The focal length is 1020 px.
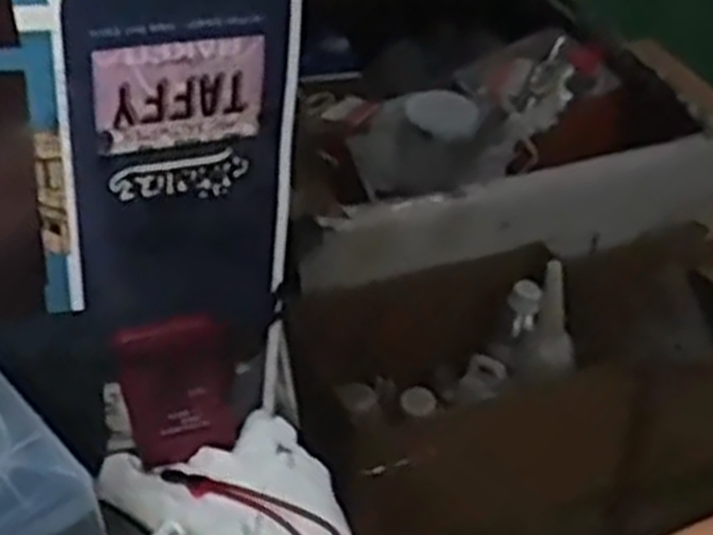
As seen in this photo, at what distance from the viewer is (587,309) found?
4.924 feet

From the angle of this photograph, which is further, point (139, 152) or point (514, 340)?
point (514, 340)

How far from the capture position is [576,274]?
1.476m

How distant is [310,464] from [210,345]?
13.9 centimetres

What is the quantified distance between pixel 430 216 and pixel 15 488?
0.982 m

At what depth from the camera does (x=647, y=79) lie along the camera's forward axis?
1739 mm

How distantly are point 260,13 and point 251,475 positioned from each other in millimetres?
381

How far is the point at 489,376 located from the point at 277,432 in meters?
0.784

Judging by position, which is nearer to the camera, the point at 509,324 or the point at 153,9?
the point at 153,9

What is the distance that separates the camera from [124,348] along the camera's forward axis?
0.742m

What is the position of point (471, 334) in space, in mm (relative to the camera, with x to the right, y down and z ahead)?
(176, 102, 1572)

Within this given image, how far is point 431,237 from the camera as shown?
60.75 inches

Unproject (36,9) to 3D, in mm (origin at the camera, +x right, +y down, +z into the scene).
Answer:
(-178, -144, 564)

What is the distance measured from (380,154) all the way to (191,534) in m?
0.966

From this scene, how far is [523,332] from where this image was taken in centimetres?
156.9

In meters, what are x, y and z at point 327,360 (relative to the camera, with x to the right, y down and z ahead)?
(-0.045, 0.142, 1.565)

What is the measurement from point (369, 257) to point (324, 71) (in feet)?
2.427

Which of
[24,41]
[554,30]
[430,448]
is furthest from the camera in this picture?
[554,30]

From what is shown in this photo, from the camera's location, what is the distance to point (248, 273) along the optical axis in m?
0.742

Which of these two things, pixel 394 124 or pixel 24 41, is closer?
pixel 24 41

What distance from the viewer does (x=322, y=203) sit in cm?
139.8

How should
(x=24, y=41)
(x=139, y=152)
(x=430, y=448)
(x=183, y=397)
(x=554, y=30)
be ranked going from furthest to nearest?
(x=554, y=30)
(x=430, y=448)
(x=183, y=397)
(x=139, y=152)
(x=24, y=41)

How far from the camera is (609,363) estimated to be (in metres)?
1.531
